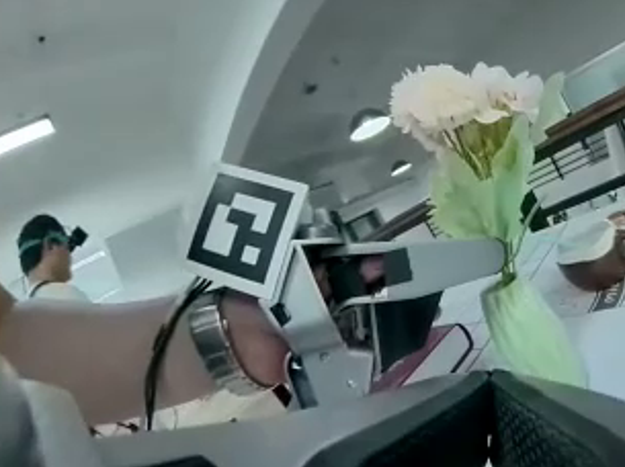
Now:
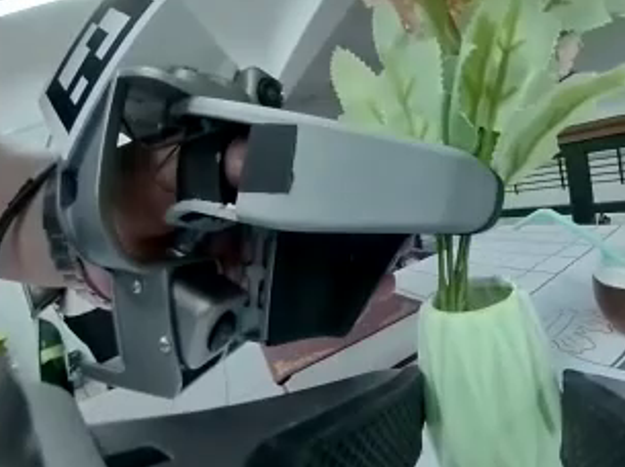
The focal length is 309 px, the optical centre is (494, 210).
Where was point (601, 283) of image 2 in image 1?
[562, 264]
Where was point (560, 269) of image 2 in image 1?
[538, 263]
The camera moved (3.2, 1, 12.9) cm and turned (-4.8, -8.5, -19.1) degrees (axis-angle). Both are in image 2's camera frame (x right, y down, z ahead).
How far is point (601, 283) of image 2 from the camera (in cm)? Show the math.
In image 1: (562, 264)
Lens distortion: small
Corrected for the turn = (562, 264) rotated by (4.8, 8.5, 19.1) degrees = (592, 267)
Disparity in y = 267 - 283 = -16 px
Pixels from centre = 267 - 210 = 57 px
Depth = (focal length * move down - pixels from centre * move ahead) / disparity = (309 * 1 - 57 * 12.9) / (-16) = (309 - 735.3) / (-16) = -426.3 / (-16) = 26.6 cm
